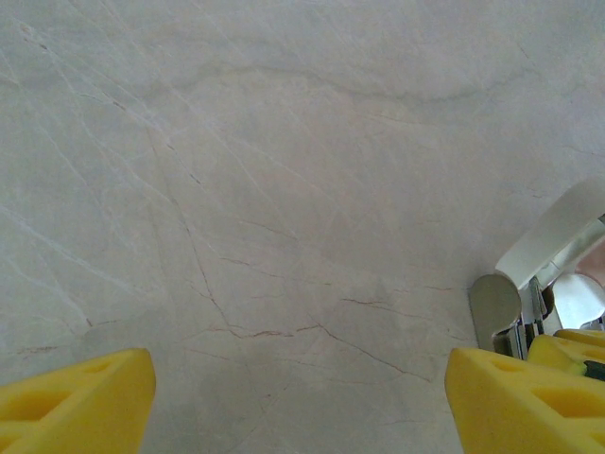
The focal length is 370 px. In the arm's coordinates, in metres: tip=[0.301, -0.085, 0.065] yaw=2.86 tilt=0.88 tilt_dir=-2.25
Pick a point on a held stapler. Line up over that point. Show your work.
Held stapler: at (510, 306)
Spot straight below the gripper: (242, 364)
Offset right in the image ~ 0.118 m
Offset up in the image ~ 0.024 m
Image right, in the arm's axes = (cos(yaw), sin(yaw)) = (cos(2.86), sin(2.86)) = (-0.961, 0.278)
Image up, in the arm's axes = (-sin(yaw), cos(yaw)) = (-0.278, -0.961)
Move = offset right * image right + offset up * image up = 0.118 * (-0.961, 0.278) + 0.024 * (-0.278, -0.961) = (-0.120, 0.010) m
Target = tip + move = (0.301, -0.085) + (-0.120, 0.010) = (0.181, -0.075) m
Length of the move = sqrt((-0.120)**2 + 0.010**2) = 0.120 m
Lined up before the move (within 0.02 m)? 0.120 >= 0.02, so no
